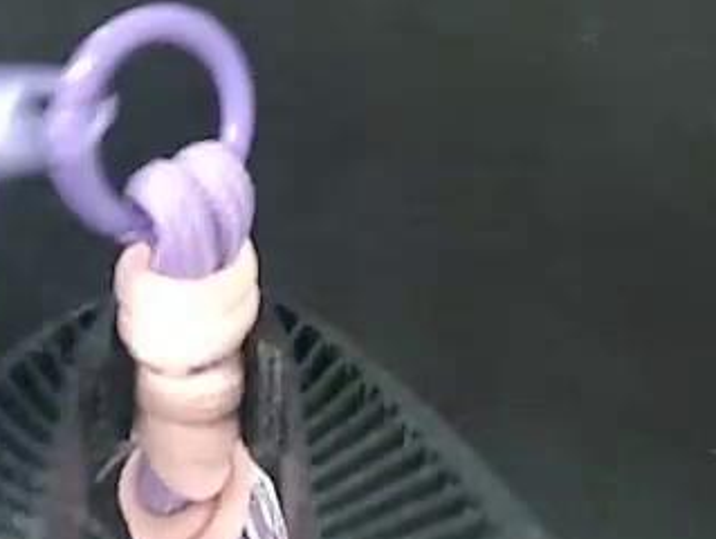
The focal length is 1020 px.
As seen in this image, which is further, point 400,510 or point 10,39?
point 10,39

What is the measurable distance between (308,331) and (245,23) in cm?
15.5

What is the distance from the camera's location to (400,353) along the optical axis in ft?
0.872

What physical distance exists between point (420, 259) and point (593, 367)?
53 millimetres

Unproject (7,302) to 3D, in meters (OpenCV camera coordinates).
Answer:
(-0.087, 0.009, 0.249)

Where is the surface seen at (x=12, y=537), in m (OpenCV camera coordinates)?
(-0.031, 0.024, 0.093)

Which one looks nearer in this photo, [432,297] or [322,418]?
[322,418]

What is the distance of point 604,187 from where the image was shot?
0.280m

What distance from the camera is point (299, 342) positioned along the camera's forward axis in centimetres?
12.6

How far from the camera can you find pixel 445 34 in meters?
0.273

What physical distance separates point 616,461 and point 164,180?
0.614 feet

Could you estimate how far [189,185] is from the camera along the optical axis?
0.123 meters

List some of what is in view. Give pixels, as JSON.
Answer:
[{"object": "cord", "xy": [187, 203]}]

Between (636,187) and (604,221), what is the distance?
0.013 metres

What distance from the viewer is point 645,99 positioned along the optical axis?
28.3 cm

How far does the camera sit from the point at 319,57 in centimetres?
26.6

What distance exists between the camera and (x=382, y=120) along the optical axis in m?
0.269
